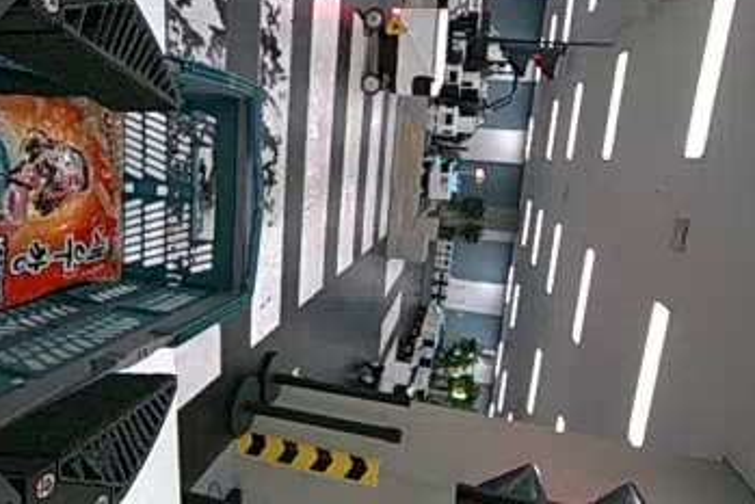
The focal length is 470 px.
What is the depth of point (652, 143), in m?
4.336
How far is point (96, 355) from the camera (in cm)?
29.0
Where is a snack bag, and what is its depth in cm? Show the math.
Location: (42, 143)
Opposite edges: (39, 98), (43, 293)
Size in pixels = √((43 − 39)² + (293 − 98)²) = 195 px
Real size ≈ 14.8 cm
Distance from the camera = focal length × real size ÷ size in pixels = 470 × 14.8 ÷ 195 = 35.7 cm
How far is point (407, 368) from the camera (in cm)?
604.2
